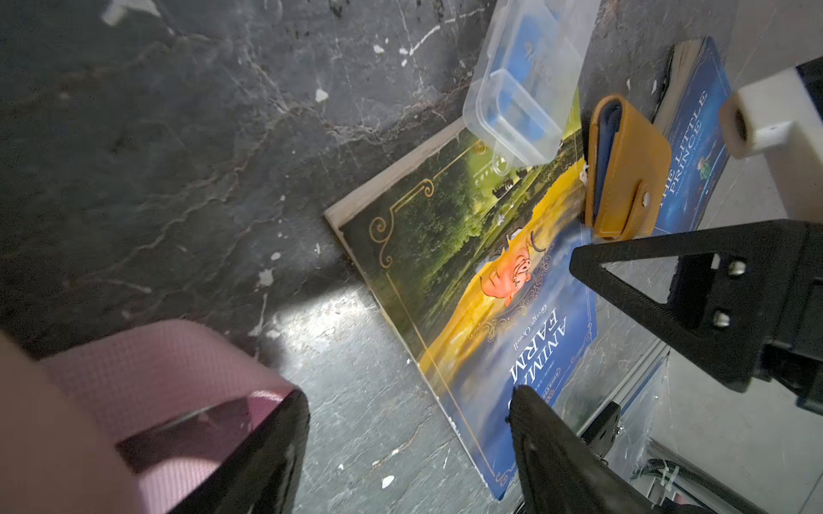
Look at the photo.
Suppose a coordinate system puts the blue book seen at (698, 91) at a lower x than the pink strap seen at (164, 370). Toward which image side, left or right, does x increase? Answer: left
Picture a shutter sliding down over the image from the top. Which gets covered first: the pink strap seen at (164, 370) or the wallet seen at (630, 150)? Answer: the wallet
Sorting the pink strap seen at (164, 370) and the blue book seen at (698, 91) by pixel row counted from the top, smallest first, which ends up first in the list: the blue book seen at (698, 91) or the pink strap seen at (164, 370)? Answer: the blue book
Exchanging the blue book seen at (698, 91) with the pink strap seen at (164, 370), does the pink strap seen at (164, 370) travel toward the image's left or right side? Answer: right
If a sensor reports each object's distance from the lens in meters, which reading would be lower, the wallet seen at (630, 150) or the pink strap seen at (164, 370)? Answer: the pink strap
